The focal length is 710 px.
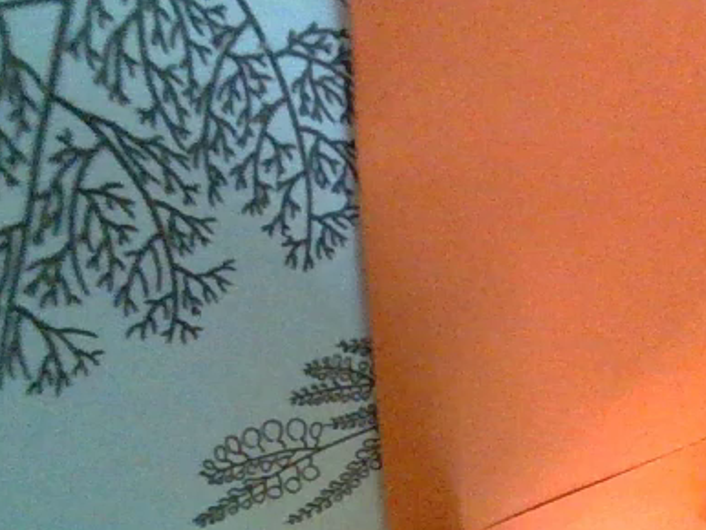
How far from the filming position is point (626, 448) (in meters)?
0.098

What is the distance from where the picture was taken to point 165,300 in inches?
2.76

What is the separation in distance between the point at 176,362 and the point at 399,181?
2.9 cm

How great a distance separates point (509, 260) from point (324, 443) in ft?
0.098

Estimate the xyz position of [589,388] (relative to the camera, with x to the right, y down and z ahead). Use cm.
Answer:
(3.2, 1.7, 9.2)

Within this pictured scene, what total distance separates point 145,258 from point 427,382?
34mm

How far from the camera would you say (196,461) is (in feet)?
0.247

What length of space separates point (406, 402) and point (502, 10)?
0.044 m

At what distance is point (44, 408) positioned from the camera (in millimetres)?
69

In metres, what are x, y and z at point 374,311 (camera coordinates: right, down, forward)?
(0.002, 0.005, 0.078)

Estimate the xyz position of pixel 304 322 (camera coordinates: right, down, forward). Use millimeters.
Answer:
(-5, 6, 76)

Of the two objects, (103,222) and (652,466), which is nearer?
(103,222)

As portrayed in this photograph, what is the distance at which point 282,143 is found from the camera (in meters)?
0.070

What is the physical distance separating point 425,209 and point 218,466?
0.035 m

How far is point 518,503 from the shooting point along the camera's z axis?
9.3cm

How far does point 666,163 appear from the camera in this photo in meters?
0.087

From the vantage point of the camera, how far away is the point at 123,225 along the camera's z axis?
6.7 centimetres

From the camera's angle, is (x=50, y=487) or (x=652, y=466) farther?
(x=652, y=466)

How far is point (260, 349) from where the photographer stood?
75 mm

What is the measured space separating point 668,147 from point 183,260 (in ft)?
0.196
